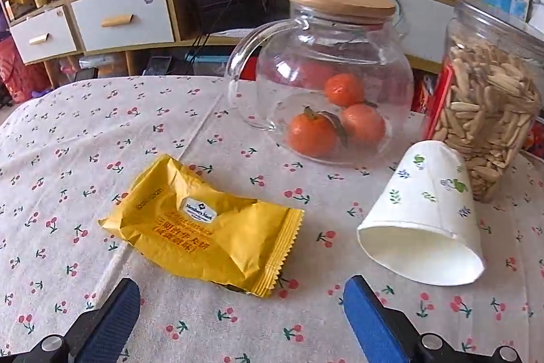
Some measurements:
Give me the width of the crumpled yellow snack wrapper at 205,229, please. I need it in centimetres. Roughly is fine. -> about 6 centimetres
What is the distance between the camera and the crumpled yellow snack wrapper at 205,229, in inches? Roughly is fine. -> about 8 inches
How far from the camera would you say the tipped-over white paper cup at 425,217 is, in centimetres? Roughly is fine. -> about 14 centimetres
